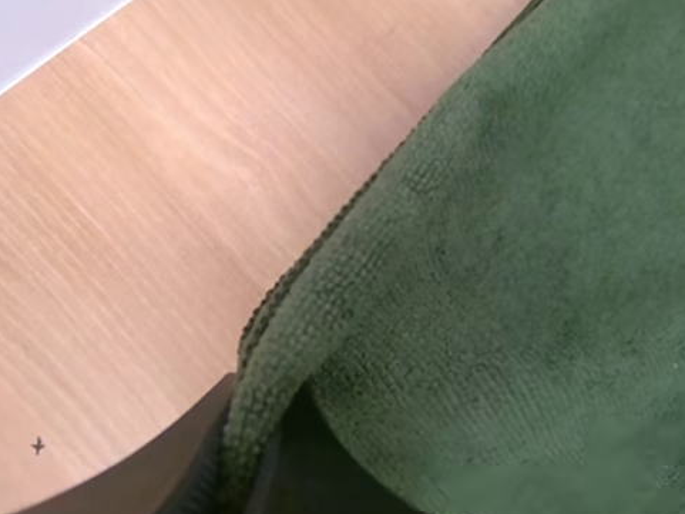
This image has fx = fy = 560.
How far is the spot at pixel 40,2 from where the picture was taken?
Roughly 20.7 cm.
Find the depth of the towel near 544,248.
19.1 cm or so.
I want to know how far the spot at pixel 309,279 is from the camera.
The camera is 12.3 cm from the spot at pixel 309,279.
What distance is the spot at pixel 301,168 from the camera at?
Maybe 20.5 cm.
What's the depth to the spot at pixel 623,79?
Its depth is about 20.2 cm.
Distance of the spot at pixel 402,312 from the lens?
About 18.1 cm.
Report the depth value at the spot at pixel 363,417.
Estimated at 17.8 cm.
